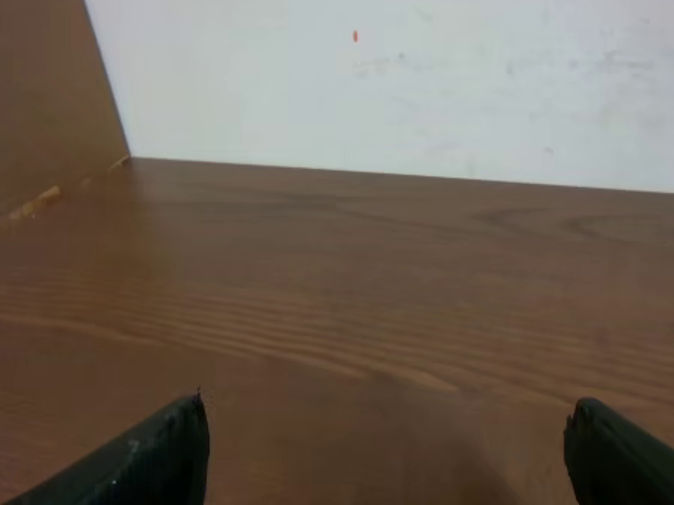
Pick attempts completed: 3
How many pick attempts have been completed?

3 pick attempts have been completed.

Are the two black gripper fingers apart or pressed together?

The gripper fingers are spread apart.

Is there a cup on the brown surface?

No, there isn't.

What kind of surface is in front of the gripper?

It is a dark brown surface with a wood-grain pattern.

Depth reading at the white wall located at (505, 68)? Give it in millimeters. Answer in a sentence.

I'd estimate 517 mm.

